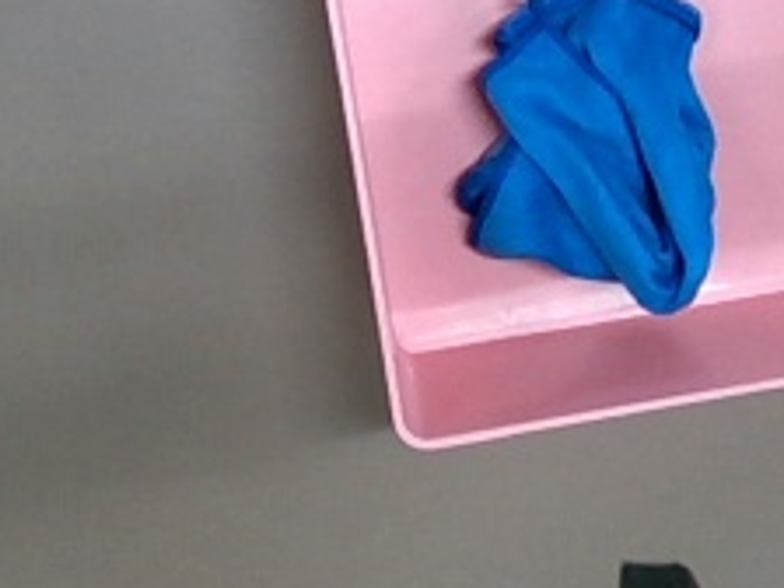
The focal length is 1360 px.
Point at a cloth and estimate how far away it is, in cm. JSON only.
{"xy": [593, 138], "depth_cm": 60.7}
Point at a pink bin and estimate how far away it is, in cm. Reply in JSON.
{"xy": [722, 376], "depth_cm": 58.0}
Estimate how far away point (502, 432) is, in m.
0.56
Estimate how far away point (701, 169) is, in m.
0.61
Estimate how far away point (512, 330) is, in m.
0.66
